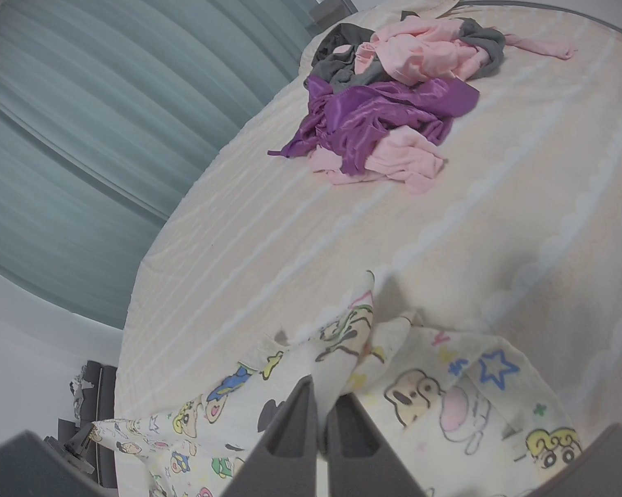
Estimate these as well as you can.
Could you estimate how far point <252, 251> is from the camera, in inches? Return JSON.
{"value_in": 12}

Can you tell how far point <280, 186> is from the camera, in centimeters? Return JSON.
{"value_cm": 36}

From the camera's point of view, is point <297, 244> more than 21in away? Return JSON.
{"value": false}

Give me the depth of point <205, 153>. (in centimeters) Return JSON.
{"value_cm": 122}

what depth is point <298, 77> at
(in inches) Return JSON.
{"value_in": 33}

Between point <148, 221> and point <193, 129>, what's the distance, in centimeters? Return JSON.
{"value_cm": 73}

